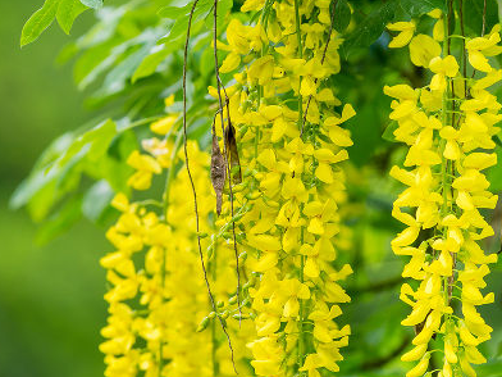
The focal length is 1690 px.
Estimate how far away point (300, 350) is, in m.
0.88
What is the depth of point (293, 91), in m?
0.90
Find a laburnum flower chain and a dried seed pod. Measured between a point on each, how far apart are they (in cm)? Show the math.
Laburnum flower chain: at (292, 213), depth ≈ 87.6 cm
Dried seed pod: at (218, 171), depth ≈ 90.1 cm
Offset in the image plane ≈ 4.8 cm
Depth offset = 90.1 - 87.6 = 2.5 cm
Total distance = √(offset in the image plane² + depth offset²) = √(4.8² + 2.5²) = 5.4 cm
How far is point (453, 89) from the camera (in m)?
0.83
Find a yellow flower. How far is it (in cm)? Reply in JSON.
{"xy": [446, 225], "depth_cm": 81.8}
